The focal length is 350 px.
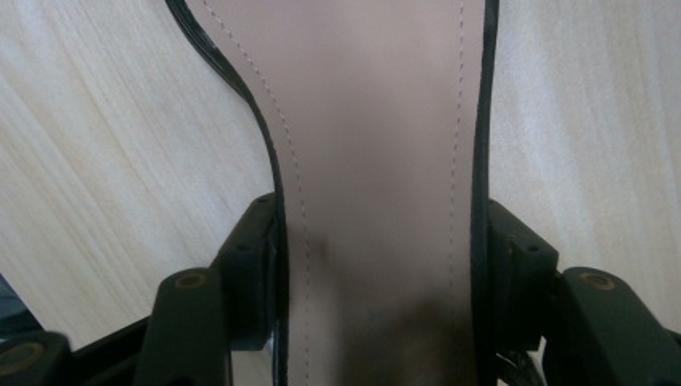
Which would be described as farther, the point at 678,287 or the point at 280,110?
the point at 678,287

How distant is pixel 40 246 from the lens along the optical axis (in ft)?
0.419

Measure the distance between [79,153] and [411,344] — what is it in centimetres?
11.9

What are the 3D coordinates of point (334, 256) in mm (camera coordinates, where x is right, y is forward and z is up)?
(-1, 80, -14)

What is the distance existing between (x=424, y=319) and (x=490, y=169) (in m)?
0.058

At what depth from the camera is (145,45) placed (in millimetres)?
104

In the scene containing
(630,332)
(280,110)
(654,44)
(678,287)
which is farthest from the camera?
(678,287)

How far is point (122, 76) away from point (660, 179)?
0.174 metres

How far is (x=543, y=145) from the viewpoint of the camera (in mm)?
110

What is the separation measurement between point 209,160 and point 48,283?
8.5 centimetres

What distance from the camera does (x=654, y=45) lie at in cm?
9.9

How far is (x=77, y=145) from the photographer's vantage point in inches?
4.51

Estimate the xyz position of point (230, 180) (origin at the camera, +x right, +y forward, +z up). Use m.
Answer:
(-0.036, 0.117, 0.004)

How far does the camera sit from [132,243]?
4.96 inches

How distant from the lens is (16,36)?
104mm

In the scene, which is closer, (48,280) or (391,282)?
(391,282)

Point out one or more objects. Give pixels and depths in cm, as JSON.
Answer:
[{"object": "tan insole", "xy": [378, 161], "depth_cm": 8.0}]

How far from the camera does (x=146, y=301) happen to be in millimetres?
135
